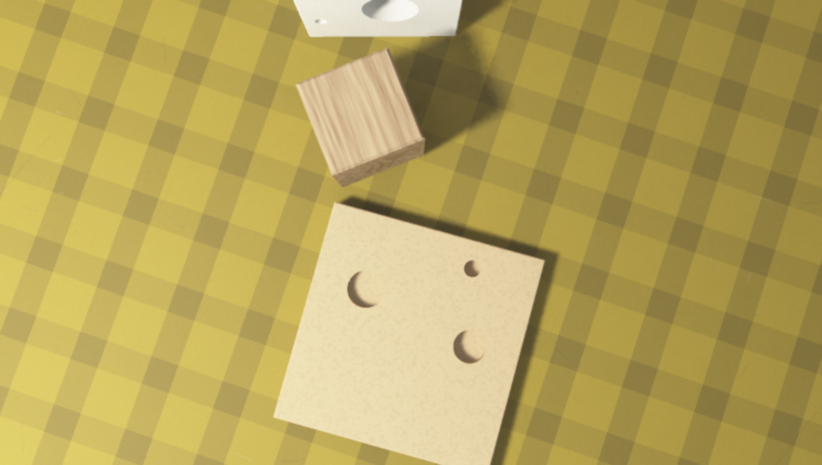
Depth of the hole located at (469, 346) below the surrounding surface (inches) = 0.2 inches
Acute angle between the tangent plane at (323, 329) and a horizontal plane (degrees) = 0 deg
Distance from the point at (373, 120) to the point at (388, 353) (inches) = 3.9 inches
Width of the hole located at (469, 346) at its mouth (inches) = 0.6 inches
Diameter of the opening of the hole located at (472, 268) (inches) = 0.3 inches
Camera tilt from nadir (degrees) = 3 deg
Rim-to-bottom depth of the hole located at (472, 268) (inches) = 0.2 inches
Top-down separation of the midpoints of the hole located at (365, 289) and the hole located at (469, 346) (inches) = 2.0 inches
